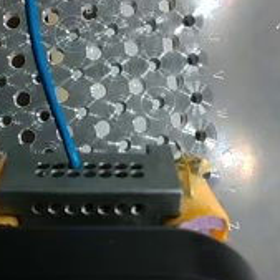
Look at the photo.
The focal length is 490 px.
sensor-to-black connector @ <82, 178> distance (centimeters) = 11.6
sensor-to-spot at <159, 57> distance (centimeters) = 26.1
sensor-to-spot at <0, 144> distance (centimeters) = 25.1
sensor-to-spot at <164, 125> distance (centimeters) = 26.3
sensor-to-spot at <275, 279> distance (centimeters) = 27.4
